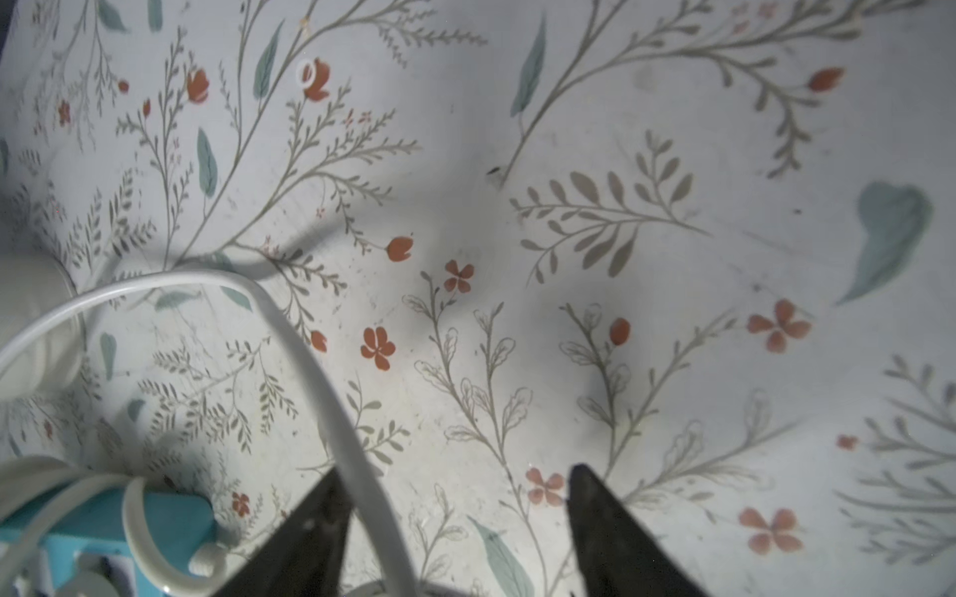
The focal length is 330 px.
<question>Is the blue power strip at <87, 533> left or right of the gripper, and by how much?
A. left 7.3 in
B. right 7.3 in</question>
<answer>A</answer>
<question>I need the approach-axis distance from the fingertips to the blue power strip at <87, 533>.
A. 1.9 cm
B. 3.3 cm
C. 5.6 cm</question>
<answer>B</answer>
